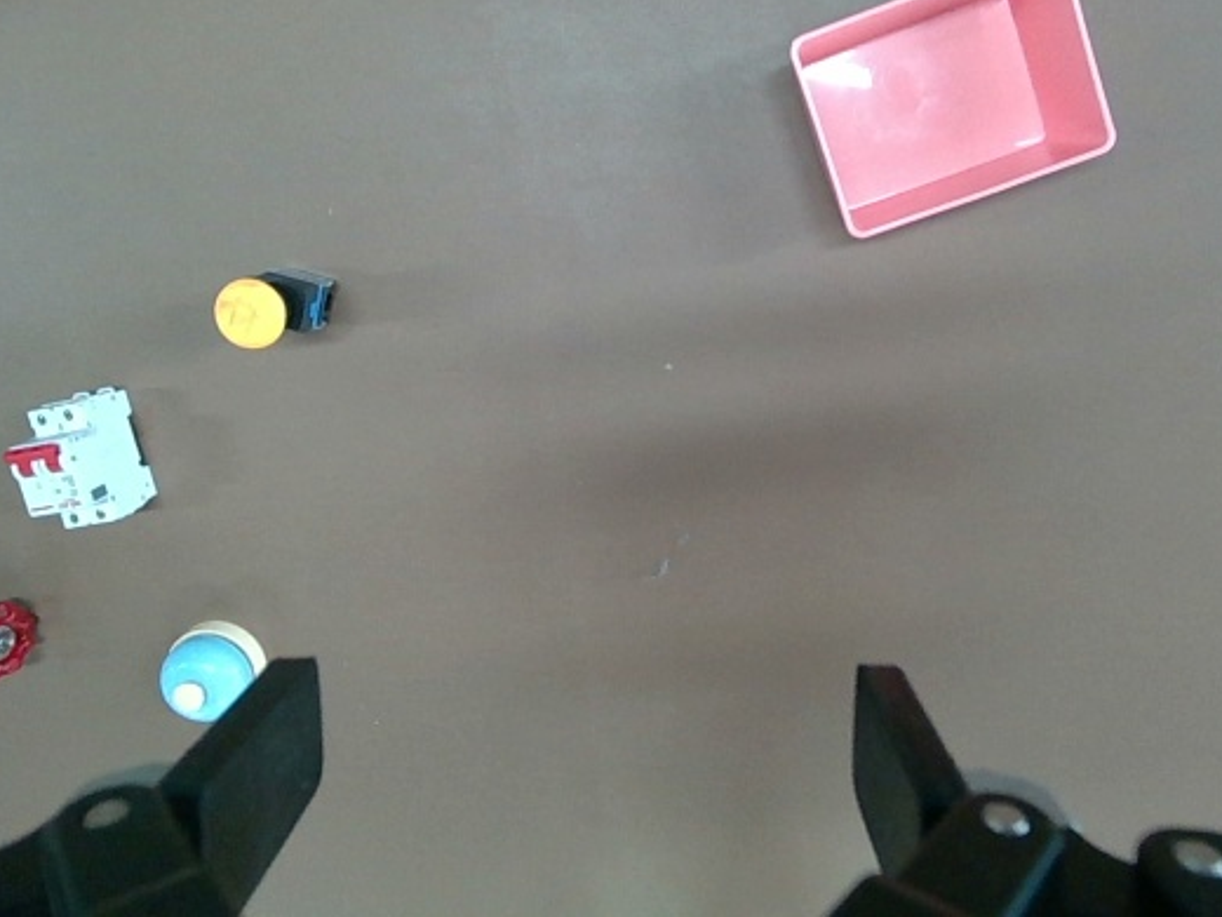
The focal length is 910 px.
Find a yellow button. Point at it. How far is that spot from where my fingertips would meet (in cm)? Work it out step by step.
Where the fingertips would meet: at (597, 687), depth ≈ 16.4 cm
Yellow button: at (252, 311), depth ≈ 49.5 cm
Forward = object depth - fingertip depth = 49.5 - 16.4 = 33.1 cm
Right of the fingertips ≈ -21.0 cm
Down from the fingertips ≈ -8.4 cm
Total distance = √(forward² + right² + down²) = √(33.1² + (-21.0)² + (-8.4)²) = 40.1 cm
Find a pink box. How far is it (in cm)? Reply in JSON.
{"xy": [957, 92], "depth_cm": 52.9}
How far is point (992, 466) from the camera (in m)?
0.574
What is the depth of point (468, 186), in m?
0.554
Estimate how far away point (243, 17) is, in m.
0.540
